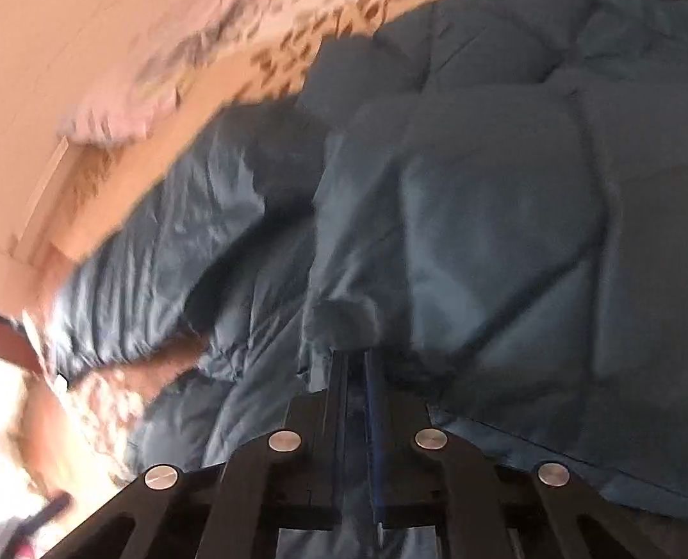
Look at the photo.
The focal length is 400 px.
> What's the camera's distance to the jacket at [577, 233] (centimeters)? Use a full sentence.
From where the picture was taken, the jacket at [577, 233] is about 10.5 centimeters away.
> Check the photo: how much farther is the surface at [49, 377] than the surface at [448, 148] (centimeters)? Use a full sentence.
The distance from the camera to the surface at [49, 377] minus the distance to the surface at [448, 148] comes out to 29.7 centimeters.
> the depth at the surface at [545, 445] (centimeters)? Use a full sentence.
The surface at [545, 445] lies at roughly 10.1 centimeters from the camera.
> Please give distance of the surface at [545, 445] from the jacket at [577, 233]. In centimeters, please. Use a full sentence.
As the crow flies, the surface at [545, 445] to the jacket at [577, 233] is 6.5 centimeters.
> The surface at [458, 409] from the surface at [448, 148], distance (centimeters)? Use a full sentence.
The real-world distance between the surface at [458, 409] and the surface at [448, 148] is approximately 8.7 centimeters.
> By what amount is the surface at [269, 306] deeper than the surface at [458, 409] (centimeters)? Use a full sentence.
Measured from the camera, the surface at [269, 306] sits behind the surface at [458, 409] by 6.6 centimeters.
